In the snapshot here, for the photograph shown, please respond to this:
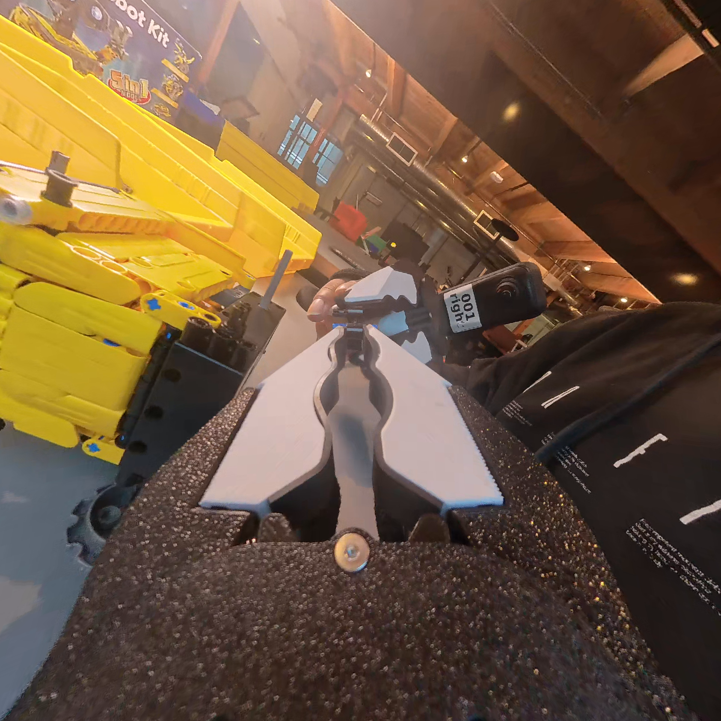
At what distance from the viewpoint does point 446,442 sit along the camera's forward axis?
0.078 m

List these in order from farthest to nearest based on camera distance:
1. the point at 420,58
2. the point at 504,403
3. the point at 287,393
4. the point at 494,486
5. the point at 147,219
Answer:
the point at 420,58 > the point at 504,403 > the point at 147,219 > the point at 287,393 > the point at 494,486

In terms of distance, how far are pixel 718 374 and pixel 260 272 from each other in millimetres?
520

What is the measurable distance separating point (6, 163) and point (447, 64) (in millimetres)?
4599

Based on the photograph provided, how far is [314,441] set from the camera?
7.8 centimetres

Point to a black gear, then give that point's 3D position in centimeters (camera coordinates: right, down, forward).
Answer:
(93, 519), at (-10.1, 6.0, 11.5)

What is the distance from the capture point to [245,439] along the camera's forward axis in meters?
0.078

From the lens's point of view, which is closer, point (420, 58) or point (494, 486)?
point (494, 486)

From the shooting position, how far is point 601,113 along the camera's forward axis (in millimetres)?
3010

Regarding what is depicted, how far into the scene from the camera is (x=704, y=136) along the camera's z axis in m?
2.815

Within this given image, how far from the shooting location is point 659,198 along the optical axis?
3233 mm

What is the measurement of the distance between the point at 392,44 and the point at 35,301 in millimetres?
4734

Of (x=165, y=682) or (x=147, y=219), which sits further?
(x=147, y=219)

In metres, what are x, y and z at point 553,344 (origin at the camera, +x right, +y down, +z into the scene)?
(0.229, -0.019, 0.358)

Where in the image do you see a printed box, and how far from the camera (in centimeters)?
(128, 58), 47.3 centimeters

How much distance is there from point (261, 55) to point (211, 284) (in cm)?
551.9

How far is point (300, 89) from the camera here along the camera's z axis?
467.4 centimetres

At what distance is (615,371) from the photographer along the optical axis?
0.271m

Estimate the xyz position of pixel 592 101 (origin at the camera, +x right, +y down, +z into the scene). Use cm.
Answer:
(227.6, -254.1, 296.9)
